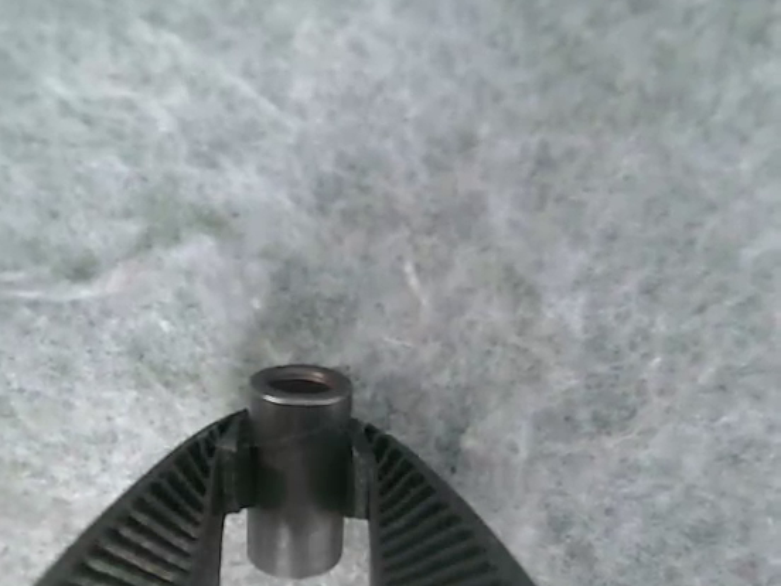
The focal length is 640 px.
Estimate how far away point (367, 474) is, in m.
0.107
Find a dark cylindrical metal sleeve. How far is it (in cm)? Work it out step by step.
Location: (302, 404)
Edges: (298, 577), (301, 366)
Apparent span = sqrt((301 - 298)**2 + (577 - 366)**2) = 211 px
Actual span ~ 3.8 cm
Depth = focal length * actual span / apparent span = 640 * 3.8 / 211 = 11.5 cm
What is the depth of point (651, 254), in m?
0.113
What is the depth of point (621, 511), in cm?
12.3
